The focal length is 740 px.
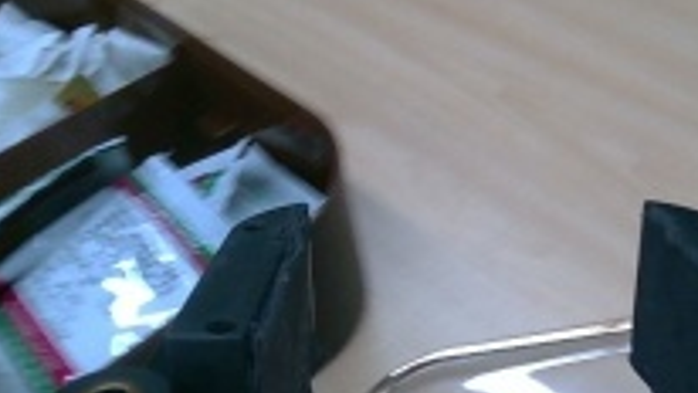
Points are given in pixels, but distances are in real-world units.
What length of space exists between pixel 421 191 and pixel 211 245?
111 millimetres

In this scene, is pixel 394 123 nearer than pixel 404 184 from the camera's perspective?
No

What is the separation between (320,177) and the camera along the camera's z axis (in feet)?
0.853

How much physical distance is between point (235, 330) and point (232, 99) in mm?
228

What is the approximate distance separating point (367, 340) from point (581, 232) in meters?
0.092

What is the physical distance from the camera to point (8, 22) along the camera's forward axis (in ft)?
1.198

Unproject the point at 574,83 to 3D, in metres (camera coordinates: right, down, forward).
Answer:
(0.107, -0.054, 0.341)

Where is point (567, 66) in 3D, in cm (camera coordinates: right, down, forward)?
(10.7, -6.3, 35.1)

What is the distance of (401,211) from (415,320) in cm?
5.4

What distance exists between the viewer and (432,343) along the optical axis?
25.1 cm

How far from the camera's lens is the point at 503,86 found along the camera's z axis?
0.348m

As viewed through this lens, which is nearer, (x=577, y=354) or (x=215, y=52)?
(x=577, y=354)

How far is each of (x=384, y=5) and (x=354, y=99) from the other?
0.088m

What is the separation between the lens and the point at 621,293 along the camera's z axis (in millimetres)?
253

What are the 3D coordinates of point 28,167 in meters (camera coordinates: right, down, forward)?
(-0.118, -0.011, 0.284)

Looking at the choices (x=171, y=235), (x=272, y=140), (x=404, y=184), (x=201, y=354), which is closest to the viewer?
(x=201, y=354)

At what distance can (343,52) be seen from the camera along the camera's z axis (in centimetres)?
38.8

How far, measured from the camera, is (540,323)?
249mm

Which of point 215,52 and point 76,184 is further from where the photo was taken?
point 215,52

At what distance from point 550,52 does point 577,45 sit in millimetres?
15

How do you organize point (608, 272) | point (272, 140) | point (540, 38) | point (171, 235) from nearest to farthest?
1. point (171, 235)
2. point (608, 272)
3. point (272, 140)
4. point (540, 38)

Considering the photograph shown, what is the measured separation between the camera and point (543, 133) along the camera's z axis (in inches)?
12.58

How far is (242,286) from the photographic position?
0.081m
